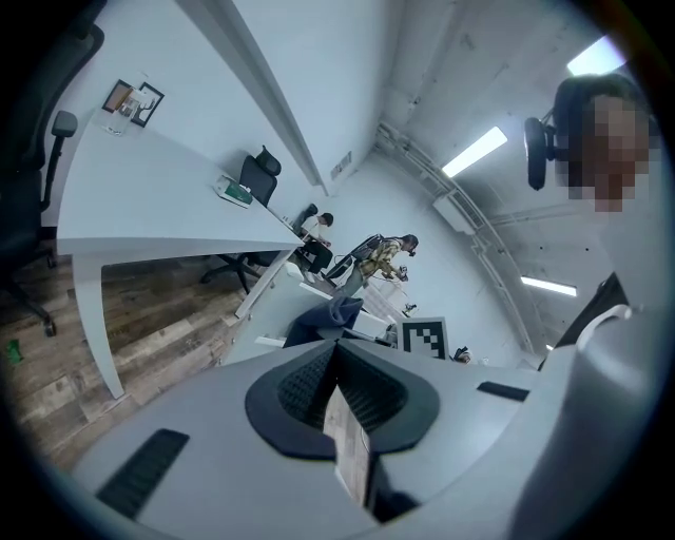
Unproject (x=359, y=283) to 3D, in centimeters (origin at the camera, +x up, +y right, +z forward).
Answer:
(-18.8, 26.8, 181.2)

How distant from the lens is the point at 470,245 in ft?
9.387

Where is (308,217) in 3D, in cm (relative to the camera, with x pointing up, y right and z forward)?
(84.9, -47.1, 264.9)

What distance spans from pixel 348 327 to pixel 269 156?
4.860 ft

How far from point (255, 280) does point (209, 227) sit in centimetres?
132.5

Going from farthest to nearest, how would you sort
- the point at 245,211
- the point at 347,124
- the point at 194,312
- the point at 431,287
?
the point at 431,287
the point at 347,124
the point at 194,312
the point at 245,211

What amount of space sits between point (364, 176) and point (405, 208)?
106.2 centimetres

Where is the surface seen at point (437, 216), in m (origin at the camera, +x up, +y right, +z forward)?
(1.052, 2.117, 2.918)

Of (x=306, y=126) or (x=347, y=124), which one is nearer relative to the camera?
(x=306, y=126)

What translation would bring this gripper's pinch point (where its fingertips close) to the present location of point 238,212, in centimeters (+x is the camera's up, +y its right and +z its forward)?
(25.4, -36.4, 40.5)

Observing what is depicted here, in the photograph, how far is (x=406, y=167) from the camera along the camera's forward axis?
2.789 meters

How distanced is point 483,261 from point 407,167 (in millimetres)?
2490

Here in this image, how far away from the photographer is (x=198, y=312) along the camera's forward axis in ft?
2.526

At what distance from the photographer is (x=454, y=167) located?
63.99 inches

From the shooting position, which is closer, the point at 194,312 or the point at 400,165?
the point at 194,312

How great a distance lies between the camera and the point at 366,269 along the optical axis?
1.773 m

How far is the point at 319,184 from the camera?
2527mm

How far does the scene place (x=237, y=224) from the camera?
432mm

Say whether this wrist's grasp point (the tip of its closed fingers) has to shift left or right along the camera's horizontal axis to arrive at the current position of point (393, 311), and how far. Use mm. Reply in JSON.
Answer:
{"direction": "right", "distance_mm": 630}

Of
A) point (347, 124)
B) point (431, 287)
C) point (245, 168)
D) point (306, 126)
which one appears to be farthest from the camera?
point (431, 287)

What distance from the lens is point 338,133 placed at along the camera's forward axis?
158.6 cm

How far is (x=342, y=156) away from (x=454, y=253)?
9.654 feet

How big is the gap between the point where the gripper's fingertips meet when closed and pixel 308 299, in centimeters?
12.1

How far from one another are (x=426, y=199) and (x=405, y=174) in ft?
2.251

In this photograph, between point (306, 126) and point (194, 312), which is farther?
point (306, 126)

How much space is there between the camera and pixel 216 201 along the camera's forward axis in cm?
43.7

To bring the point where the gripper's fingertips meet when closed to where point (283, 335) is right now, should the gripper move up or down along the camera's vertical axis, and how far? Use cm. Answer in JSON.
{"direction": "down", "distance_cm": 5.5}
